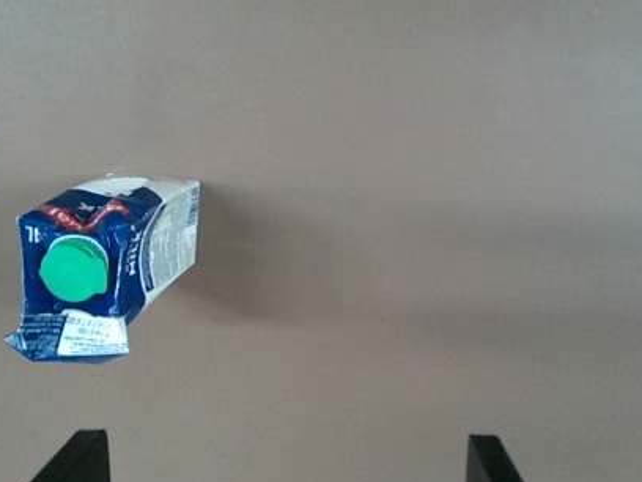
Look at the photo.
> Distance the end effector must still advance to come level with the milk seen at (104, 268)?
5.7 in.
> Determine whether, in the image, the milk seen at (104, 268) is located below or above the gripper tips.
Above.
